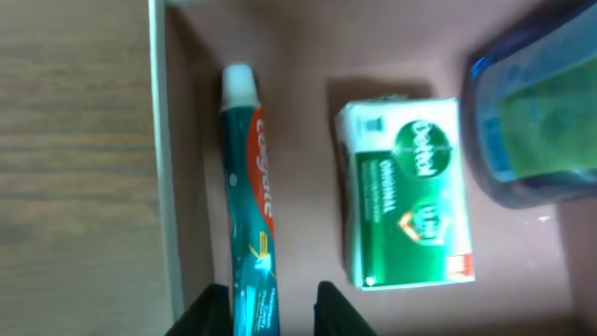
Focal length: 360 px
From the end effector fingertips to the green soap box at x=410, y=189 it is ten centimetres.
